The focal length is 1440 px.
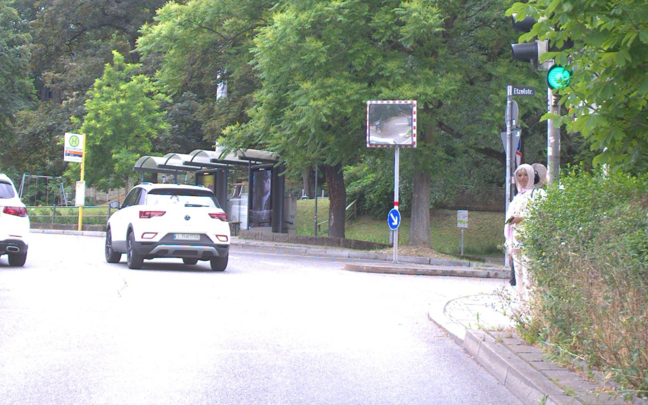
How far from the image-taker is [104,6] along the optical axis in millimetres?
66761

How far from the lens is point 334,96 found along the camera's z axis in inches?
1330

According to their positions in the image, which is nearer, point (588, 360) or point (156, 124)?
point (588, 360)

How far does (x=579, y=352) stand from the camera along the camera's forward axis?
10234 mm

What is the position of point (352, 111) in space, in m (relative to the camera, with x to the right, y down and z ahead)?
(0.71, -2.29, 36.25)

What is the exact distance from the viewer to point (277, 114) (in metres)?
39.4

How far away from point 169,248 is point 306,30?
377 inches

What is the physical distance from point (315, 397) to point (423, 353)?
8.56 ft

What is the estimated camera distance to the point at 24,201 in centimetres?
2392

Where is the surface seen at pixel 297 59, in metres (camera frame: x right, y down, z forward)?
(-0.61, -3.29, 33.29)

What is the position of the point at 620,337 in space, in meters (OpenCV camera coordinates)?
(1.90, 0.87, 9.29)

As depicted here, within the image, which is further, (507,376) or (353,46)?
(353,46)

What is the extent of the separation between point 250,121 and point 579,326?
106 ft

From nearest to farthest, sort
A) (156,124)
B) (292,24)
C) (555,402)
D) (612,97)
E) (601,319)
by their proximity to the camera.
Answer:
(555,402) → (601,319) → (612,97) → (292,24) → (156,124)

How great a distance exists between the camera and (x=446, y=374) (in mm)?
10967

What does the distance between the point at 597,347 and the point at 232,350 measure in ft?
12.7

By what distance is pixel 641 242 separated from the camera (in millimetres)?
9201

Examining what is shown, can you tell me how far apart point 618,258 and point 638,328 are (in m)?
0.85

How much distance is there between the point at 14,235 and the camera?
2371 cm

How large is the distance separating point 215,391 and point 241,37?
2875cm

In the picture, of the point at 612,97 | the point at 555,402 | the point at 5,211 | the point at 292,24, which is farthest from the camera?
the point at 292,24

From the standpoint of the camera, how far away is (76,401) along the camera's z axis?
9.52 m
